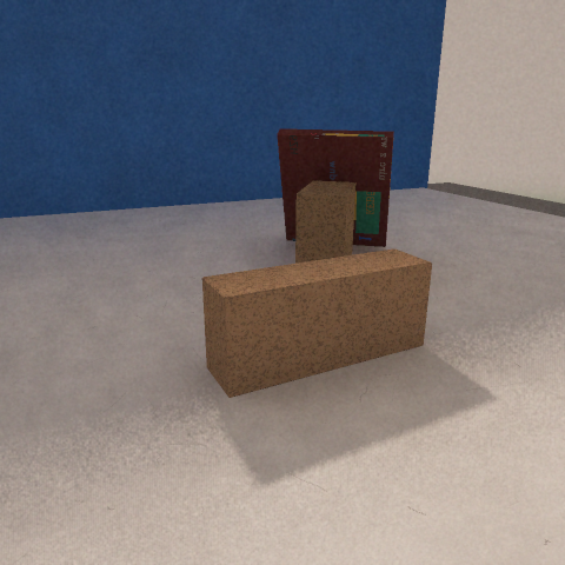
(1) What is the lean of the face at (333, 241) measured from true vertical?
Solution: 0 degrees
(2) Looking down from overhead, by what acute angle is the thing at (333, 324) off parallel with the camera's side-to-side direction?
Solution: 27 degrees
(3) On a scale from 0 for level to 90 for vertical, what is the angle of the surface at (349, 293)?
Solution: 90 degrees
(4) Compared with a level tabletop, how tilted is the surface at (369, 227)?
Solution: 69 degrees
